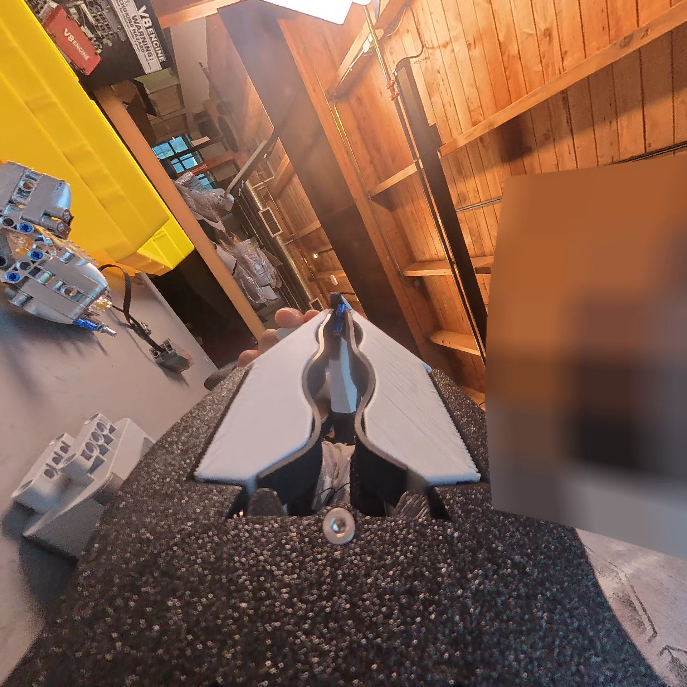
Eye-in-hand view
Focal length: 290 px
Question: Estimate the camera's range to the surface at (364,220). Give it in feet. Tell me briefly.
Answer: From where the picture was taken, the surface at (364,220) is about 13.3 feet away.

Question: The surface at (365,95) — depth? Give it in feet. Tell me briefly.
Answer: The surface at (365,95) is at a depth of 11.4 feet.

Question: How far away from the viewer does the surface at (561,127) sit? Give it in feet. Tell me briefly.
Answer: The estimated depth of the surface at (561,127) from the camera is 7.0 feet.

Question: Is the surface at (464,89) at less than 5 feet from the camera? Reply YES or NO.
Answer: NO

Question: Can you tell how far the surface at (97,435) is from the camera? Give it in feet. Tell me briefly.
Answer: The camera is separated from the surface at (97,435) by 0.4 feet.

